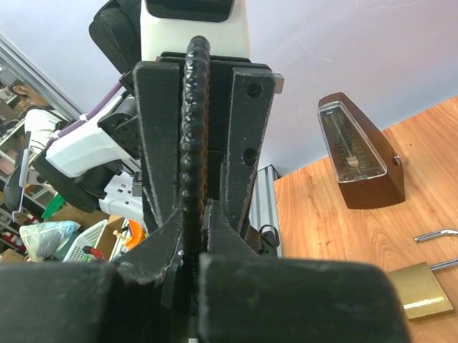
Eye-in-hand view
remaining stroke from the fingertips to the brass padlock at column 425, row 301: 3 centimetres
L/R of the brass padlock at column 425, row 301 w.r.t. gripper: right
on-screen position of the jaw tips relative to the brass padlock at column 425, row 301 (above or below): above
